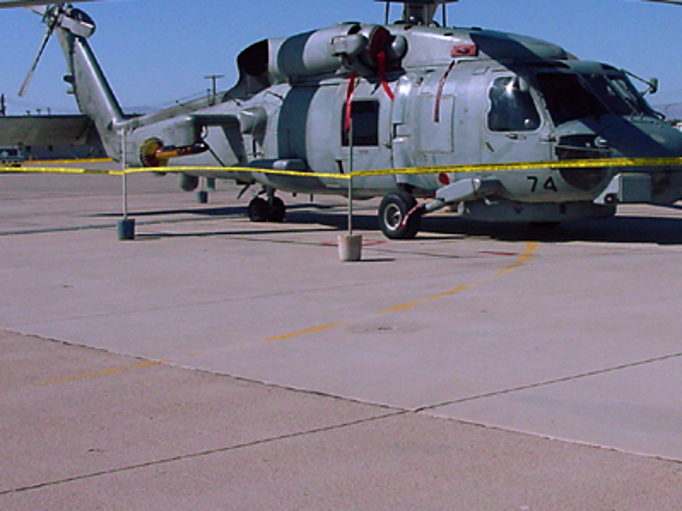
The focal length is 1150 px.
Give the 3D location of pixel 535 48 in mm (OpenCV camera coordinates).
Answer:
(2638, -2802, 15245)

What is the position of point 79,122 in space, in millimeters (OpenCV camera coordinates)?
(-5001, -2582, 22481)

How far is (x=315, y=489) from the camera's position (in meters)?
4.98

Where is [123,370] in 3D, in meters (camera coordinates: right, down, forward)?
(-1.39, 0.73, 7.69)

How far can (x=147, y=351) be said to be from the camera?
8325 millimetres

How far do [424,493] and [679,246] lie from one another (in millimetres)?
9837

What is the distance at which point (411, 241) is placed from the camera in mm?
15554

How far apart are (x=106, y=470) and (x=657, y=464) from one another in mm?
2484

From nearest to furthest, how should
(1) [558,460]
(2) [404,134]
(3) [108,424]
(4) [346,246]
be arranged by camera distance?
1. (1) [558,460]
2. (3) [108,424]
3. (4) [346,246]
4. (2) [404,134]

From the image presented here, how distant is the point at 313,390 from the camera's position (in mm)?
6853

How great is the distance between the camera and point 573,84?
14456 mm

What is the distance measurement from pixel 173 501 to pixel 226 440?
3.07ft

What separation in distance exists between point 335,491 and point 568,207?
399 inches

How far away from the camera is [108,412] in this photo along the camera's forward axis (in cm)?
653

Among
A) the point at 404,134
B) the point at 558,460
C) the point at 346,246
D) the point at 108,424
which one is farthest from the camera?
the point at 404,134

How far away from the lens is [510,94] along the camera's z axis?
1441 centimetres

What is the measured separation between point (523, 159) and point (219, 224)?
6.98m

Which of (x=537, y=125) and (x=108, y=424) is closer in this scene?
(x=108, y=424)

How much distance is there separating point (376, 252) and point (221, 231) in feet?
14.8

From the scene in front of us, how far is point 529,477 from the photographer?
5.01 m

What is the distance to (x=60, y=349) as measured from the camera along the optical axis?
850 centimetres

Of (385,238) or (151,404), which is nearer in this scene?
(151,404)
